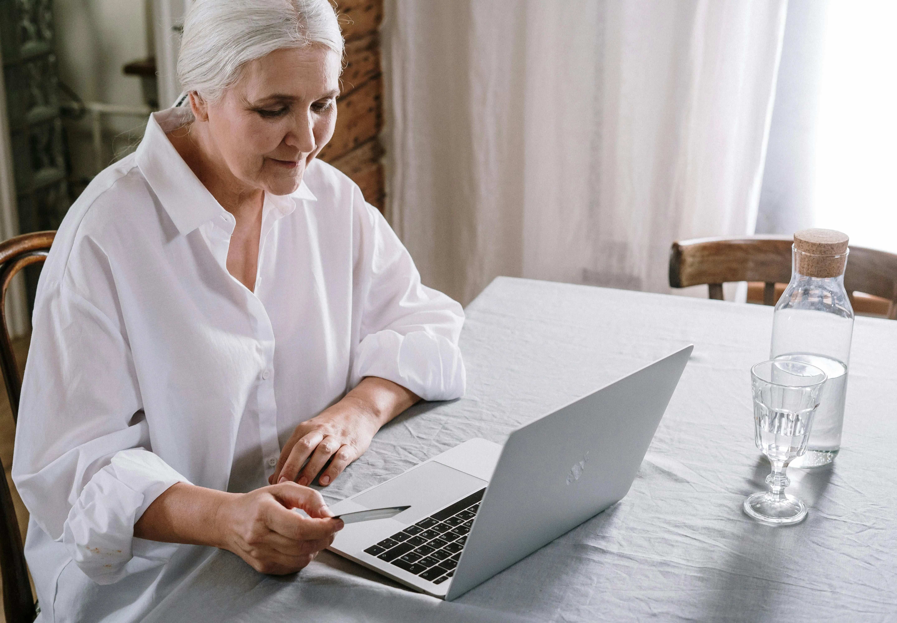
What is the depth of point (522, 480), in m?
0.88
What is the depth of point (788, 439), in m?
0.97
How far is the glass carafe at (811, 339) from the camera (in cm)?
106.2
